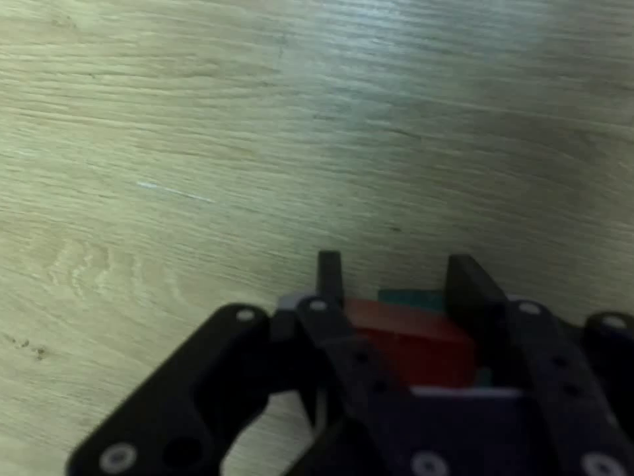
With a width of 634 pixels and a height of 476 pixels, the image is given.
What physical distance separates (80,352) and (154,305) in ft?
0.183

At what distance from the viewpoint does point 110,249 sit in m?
0.253

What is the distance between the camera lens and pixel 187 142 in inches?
9.32

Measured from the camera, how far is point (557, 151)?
214mm

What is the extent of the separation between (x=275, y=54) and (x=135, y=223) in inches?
4.35

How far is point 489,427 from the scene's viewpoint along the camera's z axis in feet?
0.293

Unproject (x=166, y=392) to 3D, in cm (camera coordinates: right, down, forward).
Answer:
(-2.9, 3.0, 9.2)

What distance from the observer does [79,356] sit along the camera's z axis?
0.268m

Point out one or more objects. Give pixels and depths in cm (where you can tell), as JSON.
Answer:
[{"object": "orange cube", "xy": [422, 357], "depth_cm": 15.2}, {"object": "green cube", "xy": [409, 298]}]

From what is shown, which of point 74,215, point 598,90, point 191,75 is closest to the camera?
point 598,90

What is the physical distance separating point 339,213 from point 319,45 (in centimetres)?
7.7

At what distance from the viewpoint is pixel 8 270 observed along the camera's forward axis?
0.265 meters

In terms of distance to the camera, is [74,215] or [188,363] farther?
[74,215]

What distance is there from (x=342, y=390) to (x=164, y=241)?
0.595ft

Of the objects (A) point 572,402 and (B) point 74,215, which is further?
(B) point 74,215

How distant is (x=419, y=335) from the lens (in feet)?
0.498

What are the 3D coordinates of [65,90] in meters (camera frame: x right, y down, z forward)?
(-0.128, -0.075, 0.241)

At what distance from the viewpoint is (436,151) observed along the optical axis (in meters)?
0.221
